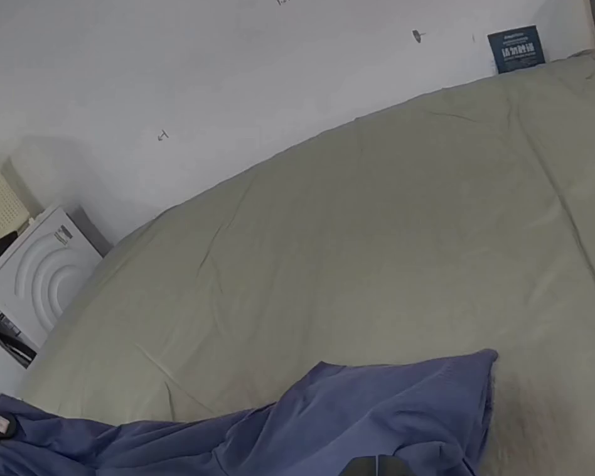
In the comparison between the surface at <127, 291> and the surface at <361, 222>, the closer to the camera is the surface at <361, 222>.
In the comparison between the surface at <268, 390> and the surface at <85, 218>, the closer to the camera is the surface at <268, 390>.
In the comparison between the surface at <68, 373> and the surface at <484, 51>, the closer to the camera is the surface at <68, 373>.
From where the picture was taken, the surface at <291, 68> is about 46 inches away.
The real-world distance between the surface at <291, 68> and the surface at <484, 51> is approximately 25 inches.
